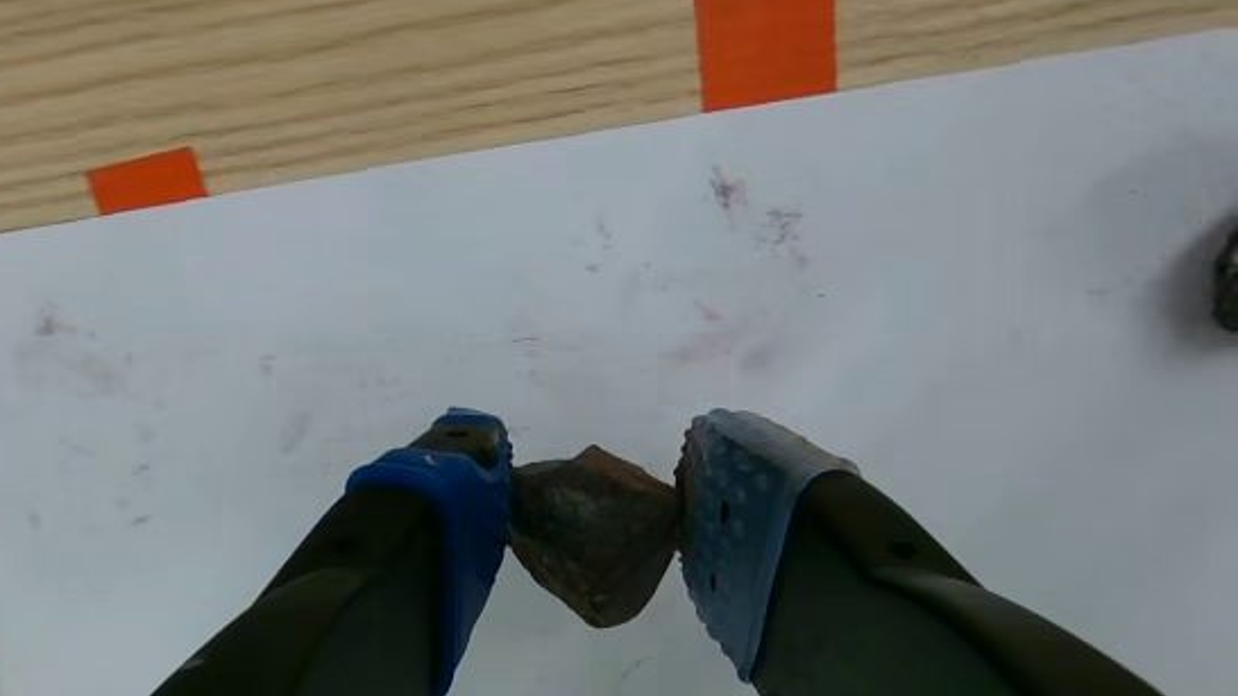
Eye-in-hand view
width of the small dark stone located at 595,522 more than 6 cm? Write 1 for yes and 0 for no.
Answer: 0
State whether the paper located at 937,273 lies to the right or left of the small dark stone as seen in the image.
Answer: right
In image coordinates, must the small dark stone move up or down to reach the paper located at 937,273?
Answer: up
